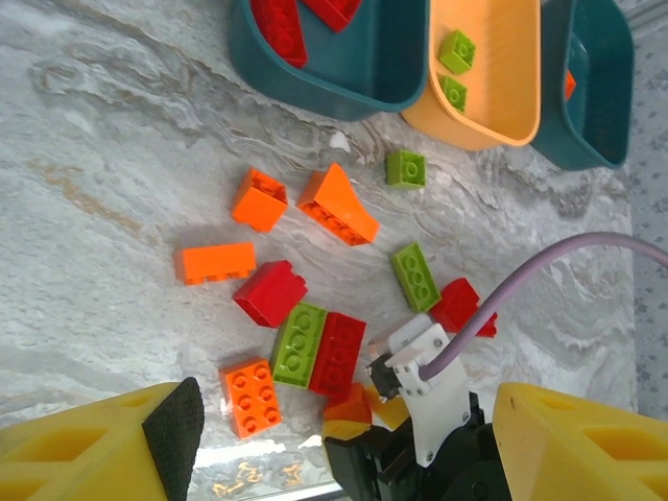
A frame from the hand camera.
<question>If a caption for this image read 'the red lego at 269,294 is on the right, the green brick at 409,263 is on the left', would the caption contain an error?</question>
<answer>yes</answer>
<question>If the lime-green square plastic brick at 457,49 and the red lego at 269,294 were both pushed rightward across the camera's view, which of the red lego at 269,294 or the lime-green square plastic brick at 457,49 would be in the lead?</question>
<answer>the lime-green square plastic brick</answer>
<question>If the lens is focused on the red lego at 269,294, should I tell the photographer to turn the focus farther or nearer to sharpen the lime-green square plastic brick at 457,49?</question>
<answer>farther</answer>
<question>Which side of the frame should the arm head for if it wants to touch the lime-green square plastic brick at 457,49: left or right?</question>
<answer>right</answer>
